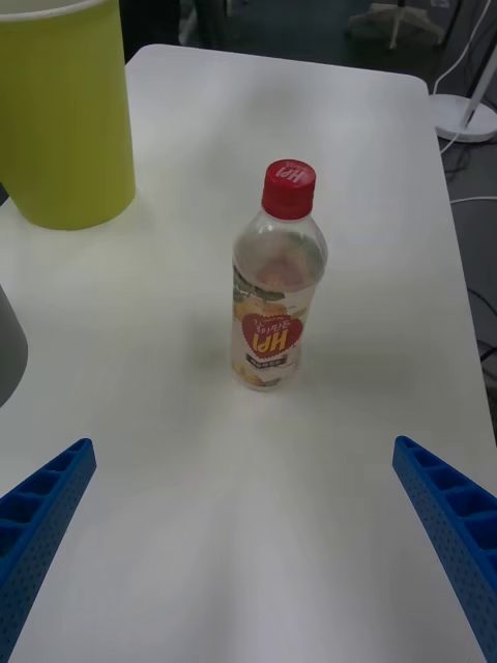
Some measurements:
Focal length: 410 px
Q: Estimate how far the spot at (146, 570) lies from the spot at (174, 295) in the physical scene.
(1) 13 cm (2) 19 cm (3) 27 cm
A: 3
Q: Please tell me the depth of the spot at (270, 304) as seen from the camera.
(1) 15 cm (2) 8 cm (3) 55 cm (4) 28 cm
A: 4
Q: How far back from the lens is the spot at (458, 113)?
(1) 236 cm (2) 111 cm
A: 1
